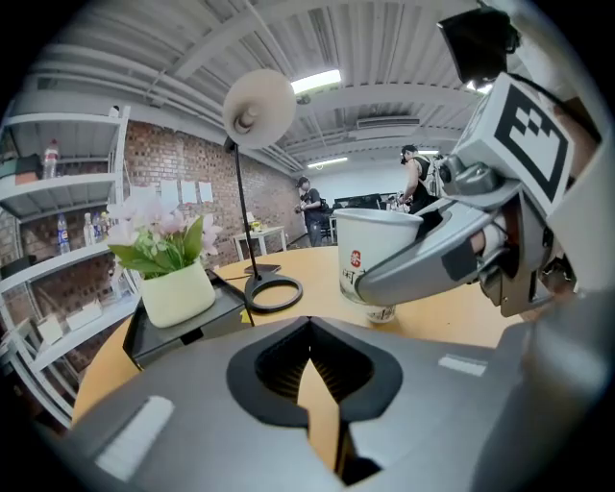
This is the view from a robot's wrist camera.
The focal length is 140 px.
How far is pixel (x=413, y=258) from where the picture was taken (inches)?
2.6 inches

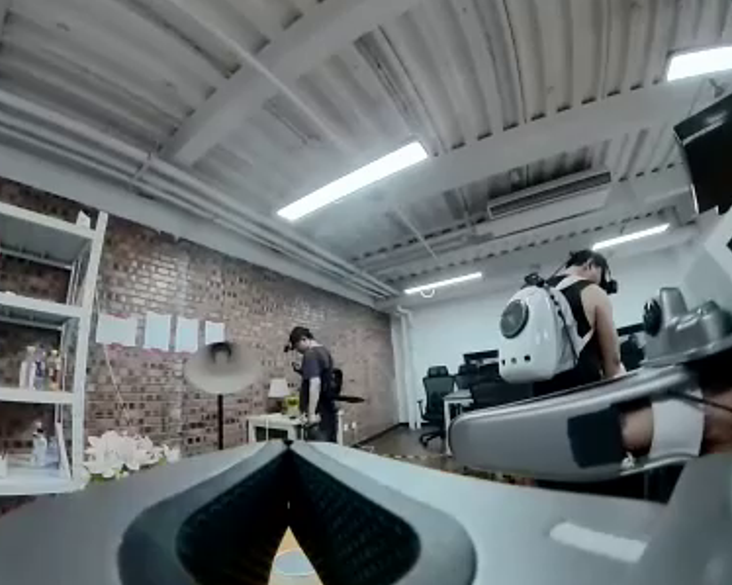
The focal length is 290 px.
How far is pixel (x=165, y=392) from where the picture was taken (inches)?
69.1 inches

